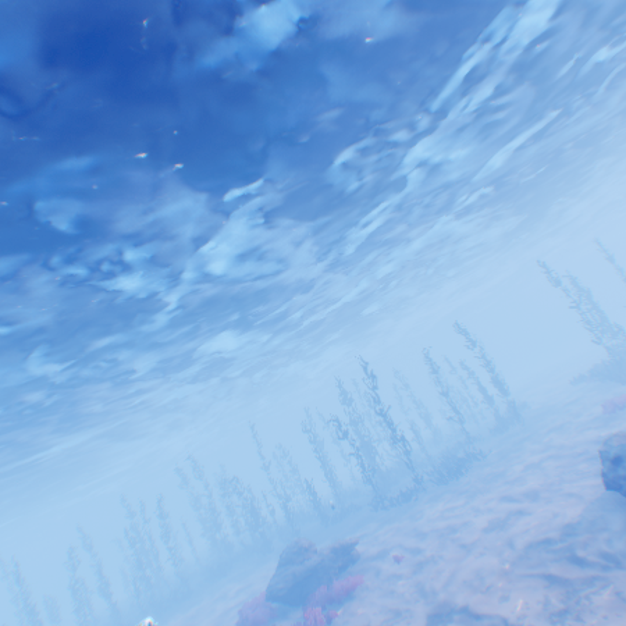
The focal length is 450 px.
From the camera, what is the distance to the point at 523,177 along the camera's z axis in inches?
1000

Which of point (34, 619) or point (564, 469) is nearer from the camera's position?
point (564, 469)

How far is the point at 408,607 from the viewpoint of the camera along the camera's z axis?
12.6 meters

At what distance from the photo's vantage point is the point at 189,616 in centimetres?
2421

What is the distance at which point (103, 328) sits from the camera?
696 inches

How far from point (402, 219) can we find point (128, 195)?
1440 centimetres

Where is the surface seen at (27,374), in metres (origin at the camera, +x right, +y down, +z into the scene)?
(-11.61, 2.50, 18.20)

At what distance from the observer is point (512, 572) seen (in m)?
11.5

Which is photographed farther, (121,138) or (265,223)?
(265,223)

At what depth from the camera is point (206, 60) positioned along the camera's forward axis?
8.86 m

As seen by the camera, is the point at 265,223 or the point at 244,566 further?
the point at 244,566

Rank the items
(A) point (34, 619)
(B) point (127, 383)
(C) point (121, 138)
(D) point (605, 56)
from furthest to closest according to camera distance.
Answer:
(A) point (34, 619), (B) point (127, 383), (D) point (605, 56), (C) point (121, 138)

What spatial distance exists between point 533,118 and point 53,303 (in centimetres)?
1988

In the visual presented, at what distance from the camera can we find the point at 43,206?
10376mm

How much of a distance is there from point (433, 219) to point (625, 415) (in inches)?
512

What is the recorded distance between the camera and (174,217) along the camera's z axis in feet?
43.2

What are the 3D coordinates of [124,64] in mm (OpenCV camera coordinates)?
(-3457, -4565, 8149)

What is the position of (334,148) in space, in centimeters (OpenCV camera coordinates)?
(67, -513, 1377)

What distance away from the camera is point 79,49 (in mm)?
7536

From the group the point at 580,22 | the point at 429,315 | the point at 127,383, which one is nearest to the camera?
the point at 580,22

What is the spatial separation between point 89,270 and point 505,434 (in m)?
25.6

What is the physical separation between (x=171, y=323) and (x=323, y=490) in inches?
1342

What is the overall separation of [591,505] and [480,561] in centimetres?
358
